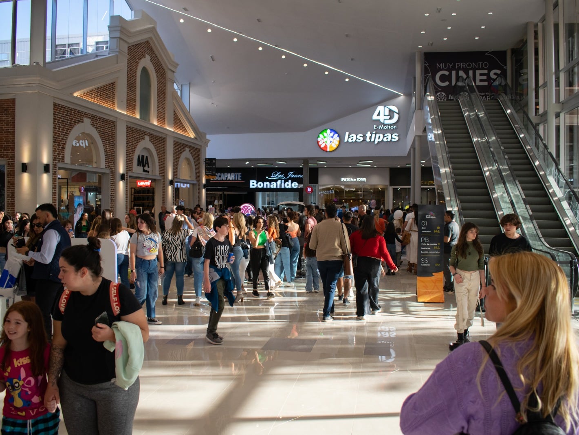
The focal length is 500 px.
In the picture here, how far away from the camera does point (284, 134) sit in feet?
90.8

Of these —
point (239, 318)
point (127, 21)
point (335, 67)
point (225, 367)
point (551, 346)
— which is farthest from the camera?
point (335, 67)

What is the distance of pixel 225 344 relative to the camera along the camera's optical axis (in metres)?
5.94

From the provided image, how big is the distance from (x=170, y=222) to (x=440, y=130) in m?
8.16

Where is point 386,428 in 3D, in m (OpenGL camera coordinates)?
(0.71, -1.55, -3.68)

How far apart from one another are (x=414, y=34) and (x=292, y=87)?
22.2 ft

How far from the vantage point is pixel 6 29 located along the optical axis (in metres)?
15.6

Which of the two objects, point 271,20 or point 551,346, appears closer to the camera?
point 551,346

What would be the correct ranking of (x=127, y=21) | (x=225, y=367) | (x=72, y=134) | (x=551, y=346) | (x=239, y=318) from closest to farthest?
(x=551, y=346)
(x=225, y=367)
(x=239, y=318)
(x=72, y=134)
(x=127, y=21)

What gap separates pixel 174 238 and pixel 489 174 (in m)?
7.88

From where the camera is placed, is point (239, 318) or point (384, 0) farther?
point (384, 0)

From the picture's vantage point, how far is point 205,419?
3.85 metres

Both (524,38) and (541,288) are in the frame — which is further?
(524,38)

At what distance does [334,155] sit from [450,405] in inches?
1031

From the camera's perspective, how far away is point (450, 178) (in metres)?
11.8

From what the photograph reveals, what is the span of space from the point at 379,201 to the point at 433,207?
24114mm

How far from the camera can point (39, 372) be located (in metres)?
2.57

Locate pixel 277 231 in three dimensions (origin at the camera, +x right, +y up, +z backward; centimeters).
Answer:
(-23, -29, -989)

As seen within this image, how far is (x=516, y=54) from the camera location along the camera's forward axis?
1966 centimetres

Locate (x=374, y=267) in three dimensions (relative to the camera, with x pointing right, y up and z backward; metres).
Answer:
(1.23, -0.73, -7.25)

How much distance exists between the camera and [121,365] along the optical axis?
232cm

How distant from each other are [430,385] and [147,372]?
4104mm

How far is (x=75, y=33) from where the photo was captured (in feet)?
59.3
